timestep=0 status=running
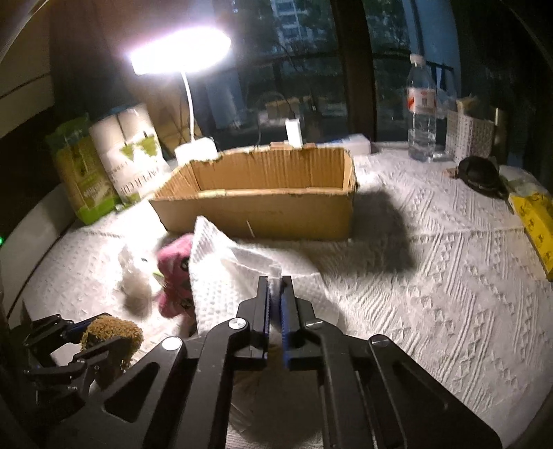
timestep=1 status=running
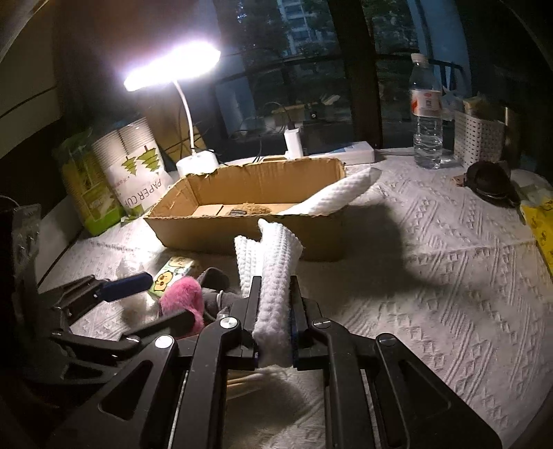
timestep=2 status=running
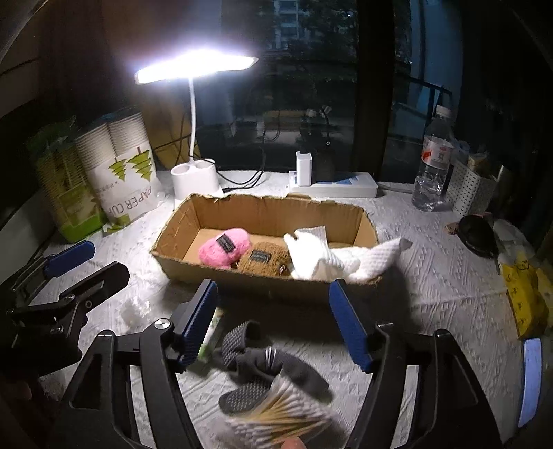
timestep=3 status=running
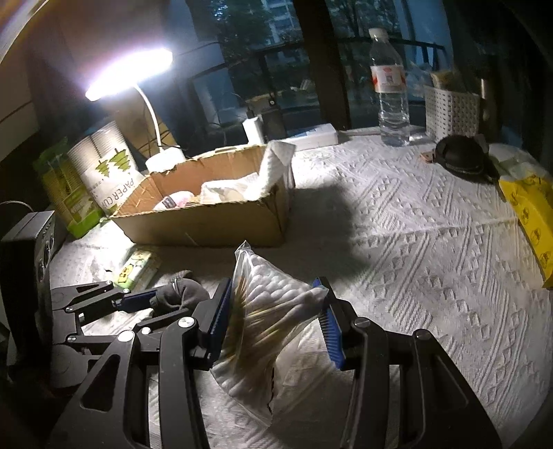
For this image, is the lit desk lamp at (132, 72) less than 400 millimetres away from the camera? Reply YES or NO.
YES
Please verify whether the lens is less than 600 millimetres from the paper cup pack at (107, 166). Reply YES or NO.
YES
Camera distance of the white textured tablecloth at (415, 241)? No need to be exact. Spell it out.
one hundred seventy-three millimetres
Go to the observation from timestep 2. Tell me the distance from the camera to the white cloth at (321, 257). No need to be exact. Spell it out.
one hundred ninety-four millimetres
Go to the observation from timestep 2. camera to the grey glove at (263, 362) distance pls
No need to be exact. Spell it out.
one hundred sixty-six millimetres
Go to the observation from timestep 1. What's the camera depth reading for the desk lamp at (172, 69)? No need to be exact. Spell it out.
two hundred thirty-six millimetres
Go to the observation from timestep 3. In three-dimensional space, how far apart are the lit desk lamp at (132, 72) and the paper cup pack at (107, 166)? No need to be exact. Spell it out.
two hundred thirty-seven millimetres
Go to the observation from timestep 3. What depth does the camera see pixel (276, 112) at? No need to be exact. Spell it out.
three hundred seventy-two millimetres
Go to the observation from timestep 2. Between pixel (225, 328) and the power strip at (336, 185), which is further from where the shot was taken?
the power strip at (336, 185)
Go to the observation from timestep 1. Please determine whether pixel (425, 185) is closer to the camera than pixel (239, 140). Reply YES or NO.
YES
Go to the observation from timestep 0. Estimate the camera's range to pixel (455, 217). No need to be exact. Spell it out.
two hundred twelve millimetres
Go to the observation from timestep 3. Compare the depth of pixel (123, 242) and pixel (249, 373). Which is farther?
pixel (123, 242)
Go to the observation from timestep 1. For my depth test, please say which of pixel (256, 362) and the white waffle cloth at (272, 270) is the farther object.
the white waffle cloth at (272, 270)
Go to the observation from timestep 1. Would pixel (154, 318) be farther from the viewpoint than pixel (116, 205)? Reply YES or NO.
NO
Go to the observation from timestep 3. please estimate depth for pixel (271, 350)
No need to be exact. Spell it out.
ninety millimetres
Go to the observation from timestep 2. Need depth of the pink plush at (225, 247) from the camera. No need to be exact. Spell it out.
two hundred seventy-two millimetres
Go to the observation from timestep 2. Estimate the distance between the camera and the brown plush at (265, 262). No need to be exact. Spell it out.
two hundred fifty-four millimetres
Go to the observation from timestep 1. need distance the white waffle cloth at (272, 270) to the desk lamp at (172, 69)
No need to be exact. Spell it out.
three hundred thirty-three millimetres
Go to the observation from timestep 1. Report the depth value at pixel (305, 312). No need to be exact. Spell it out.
eighty-six millimetres
